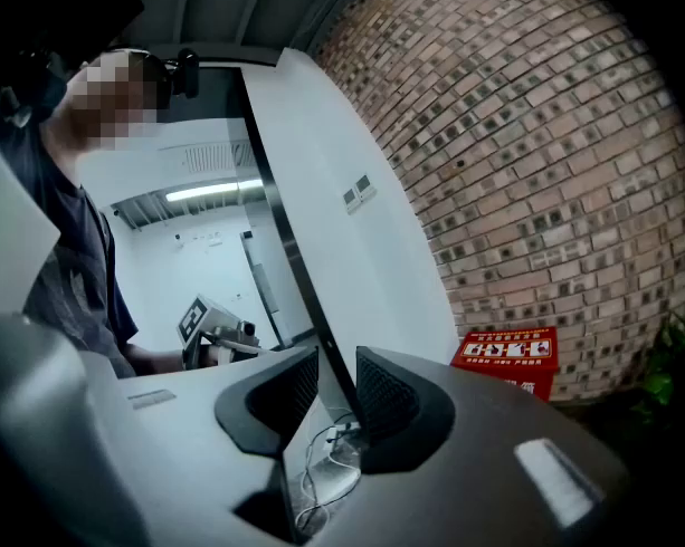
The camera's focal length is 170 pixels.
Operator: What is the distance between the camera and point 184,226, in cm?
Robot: Point 184,226 sits about 241.2 cm away.
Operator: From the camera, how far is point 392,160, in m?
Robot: That's 0.681 m.
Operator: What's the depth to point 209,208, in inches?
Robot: Estimated at 104.4 in.
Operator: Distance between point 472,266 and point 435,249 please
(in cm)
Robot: It comes to 16.7 cm.
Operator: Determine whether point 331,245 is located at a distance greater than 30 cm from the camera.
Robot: yes
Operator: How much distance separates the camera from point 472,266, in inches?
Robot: Roughly 22.7 in.
